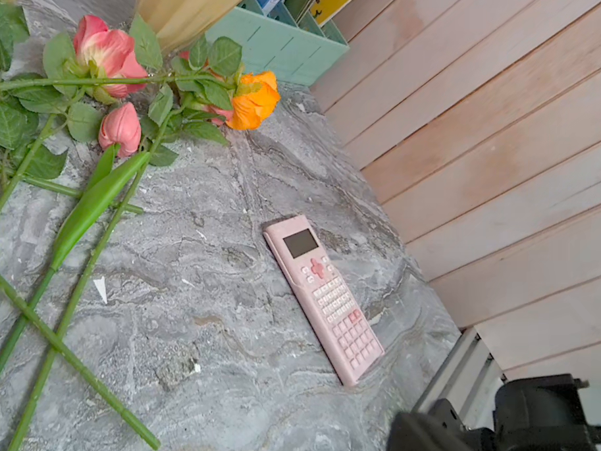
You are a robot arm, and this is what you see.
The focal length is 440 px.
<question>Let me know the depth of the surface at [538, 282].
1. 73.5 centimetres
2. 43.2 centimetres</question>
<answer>1.</answer>
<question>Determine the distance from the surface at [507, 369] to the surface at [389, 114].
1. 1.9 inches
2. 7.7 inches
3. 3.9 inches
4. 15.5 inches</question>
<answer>4.</answer>
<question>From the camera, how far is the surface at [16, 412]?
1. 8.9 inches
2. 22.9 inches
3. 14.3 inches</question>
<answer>1.</answer>
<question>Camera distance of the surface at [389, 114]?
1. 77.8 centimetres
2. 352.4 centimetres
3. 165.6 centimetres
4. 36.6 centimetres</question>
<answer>1.</answer>
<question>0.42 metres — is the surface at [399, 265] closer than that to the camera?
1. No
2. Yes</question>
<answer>1.</answer>
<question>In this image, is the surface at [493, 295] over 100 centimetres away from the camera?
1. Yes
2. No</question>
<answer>2.</answer>
